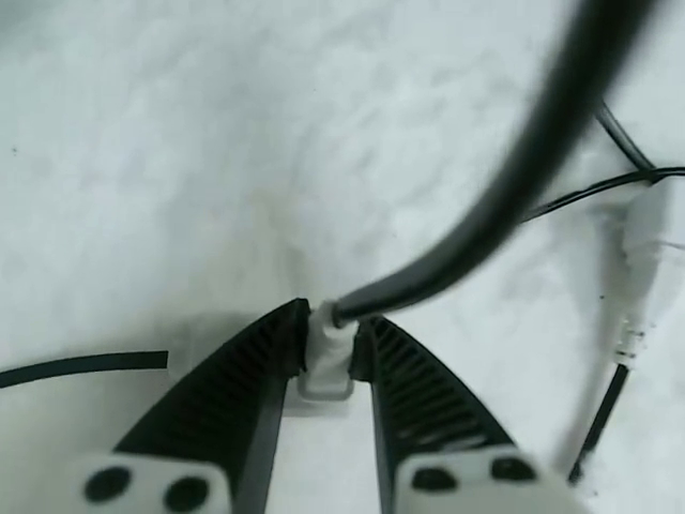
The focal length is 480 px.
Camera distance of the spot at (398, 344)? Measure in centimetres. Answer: Around 12 cm.
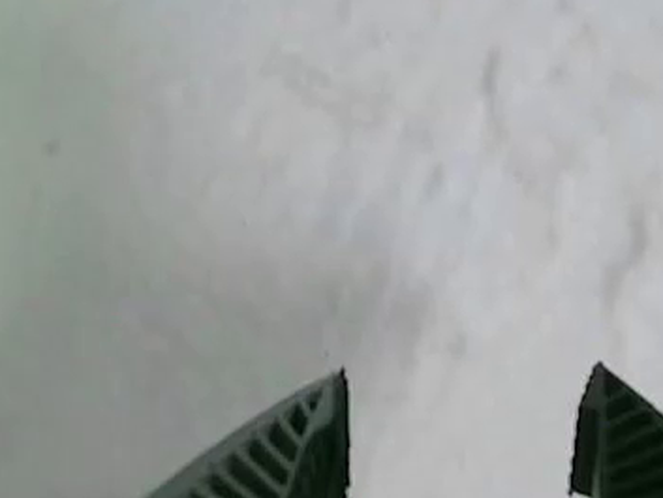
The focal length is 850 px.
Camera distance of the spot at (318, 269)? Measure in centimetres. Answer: Around 18 cm.
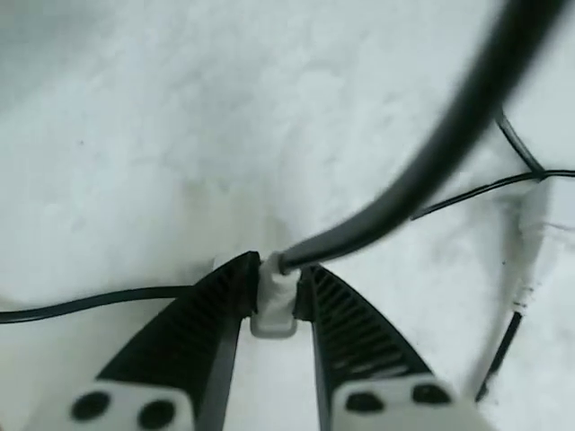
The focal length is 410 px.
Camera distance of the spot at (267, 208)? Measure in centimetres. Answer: Around 20 cm.
